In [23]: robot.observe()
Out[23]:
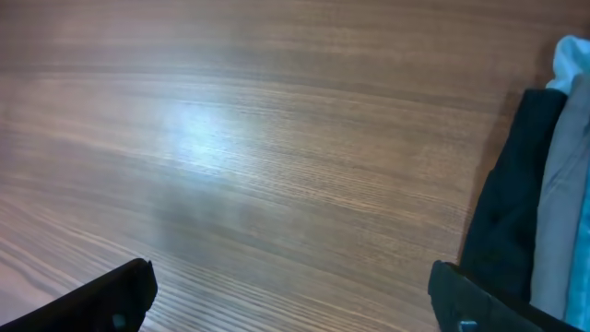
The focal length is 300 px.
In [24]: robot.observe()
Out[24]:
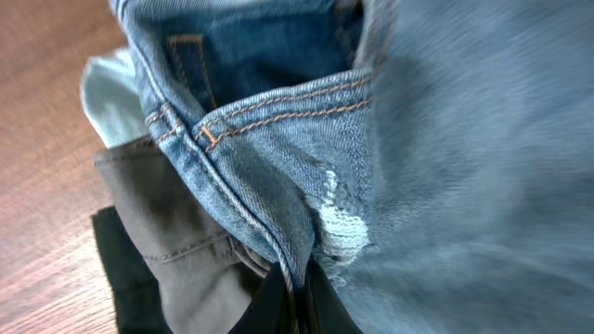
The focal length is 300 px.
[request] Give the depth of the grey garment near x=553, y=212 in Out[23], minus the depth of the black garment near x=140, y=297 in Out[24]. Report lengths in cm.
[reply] 15.4
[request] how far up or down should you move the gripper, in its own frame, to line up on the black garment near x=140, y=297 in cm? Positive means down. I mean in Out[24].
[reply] 3.6
